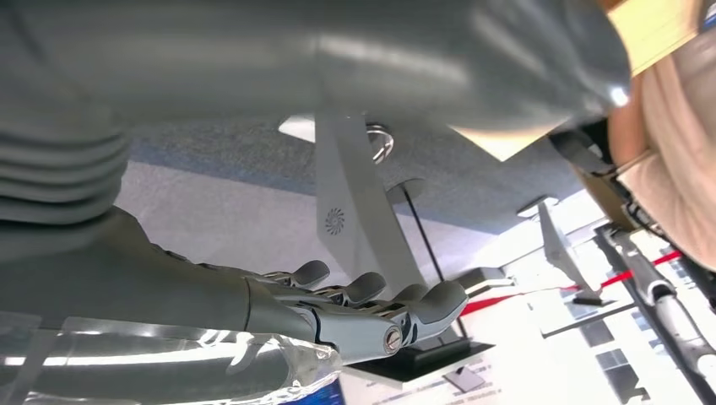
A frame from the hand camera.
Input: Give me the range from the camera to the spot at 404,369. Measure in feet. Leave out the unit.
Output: 3.0
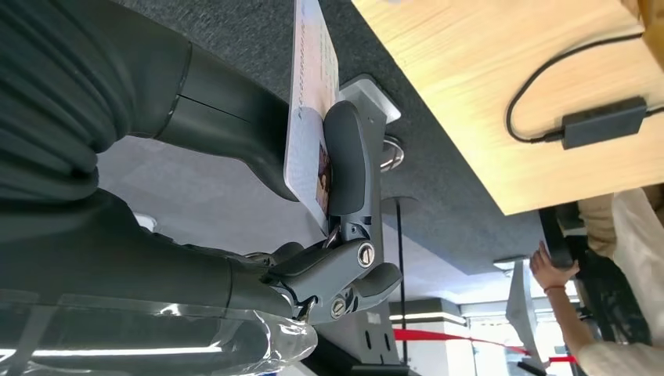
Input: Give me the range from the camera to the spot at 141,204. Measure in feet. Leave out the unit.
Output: 9.0
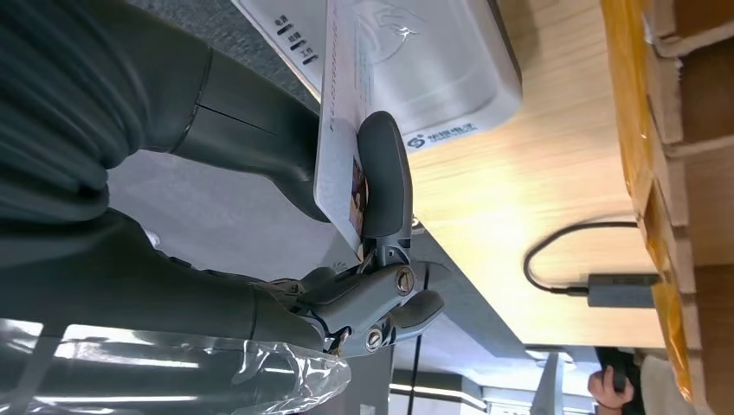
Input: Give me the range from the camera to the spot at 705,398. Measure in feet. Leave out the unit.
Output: 0.4
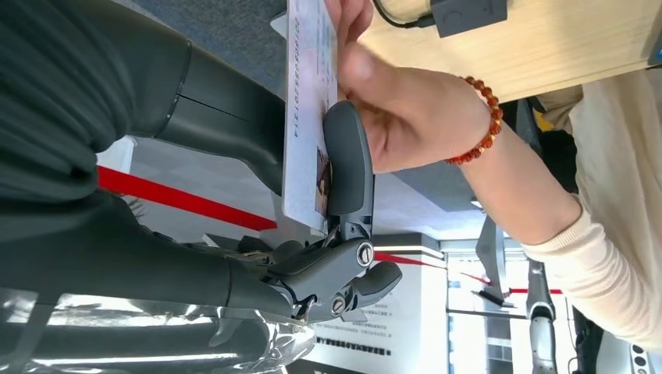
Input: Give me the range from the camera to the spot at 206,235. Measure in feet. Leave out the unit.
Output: 3.4
